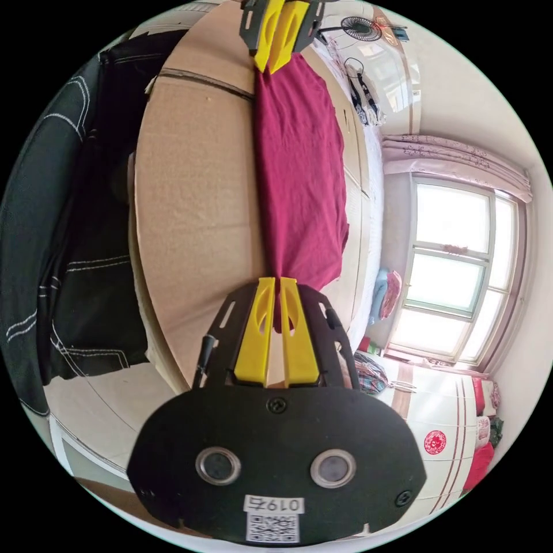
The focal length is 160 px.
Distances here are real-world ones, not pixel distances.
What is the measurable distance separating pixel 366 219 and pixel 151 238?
1.243m

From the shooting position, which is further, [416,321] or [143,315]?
[416,321]

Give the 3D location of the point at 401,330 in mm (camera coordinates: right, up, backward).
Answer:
(3160, -1300, -3235)

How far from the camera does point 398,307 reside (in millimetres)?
2941

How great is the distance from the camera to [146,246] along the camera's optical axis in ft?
0.405

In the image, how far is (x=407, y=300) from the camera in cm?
299.6

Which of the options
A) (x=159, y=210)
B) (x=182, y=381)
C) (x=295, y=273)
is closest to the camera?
(x=159, y=210)

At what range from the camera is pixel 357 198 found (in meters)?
0.732

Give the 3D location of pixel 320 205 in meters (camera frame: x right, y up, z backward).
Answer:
(0.099, 0.164, -0.332)

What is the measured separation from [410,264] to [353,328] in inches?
101.80

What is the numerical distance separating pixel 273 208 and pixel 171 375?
0.274 metres

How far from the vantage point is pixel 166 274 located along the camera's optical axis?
5.72 inches

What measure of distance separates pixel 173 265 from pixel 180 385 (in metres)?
0.164

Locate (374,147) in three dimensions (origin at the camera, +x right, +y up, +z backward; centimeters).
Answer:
(126.0, 170.1, -143.4)

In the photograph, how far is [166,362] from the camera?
0.155 metres

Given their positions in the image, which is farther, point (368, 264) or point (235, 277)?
point (368, 264)

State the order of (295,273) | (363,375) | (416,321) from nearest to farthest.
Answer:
(295,273) → (363,375) → (416,321)

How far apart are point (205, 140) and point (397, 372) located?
13.477 feet

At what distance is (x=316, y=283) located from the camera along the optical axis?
0.359 metres

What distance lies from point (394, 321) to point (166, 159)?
13.805 ft

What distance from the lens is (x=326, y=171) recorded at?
0.336 m

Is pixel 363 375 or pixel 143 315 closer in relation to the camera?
pixel 143 315

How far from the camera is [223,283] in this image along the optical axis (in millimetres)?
205
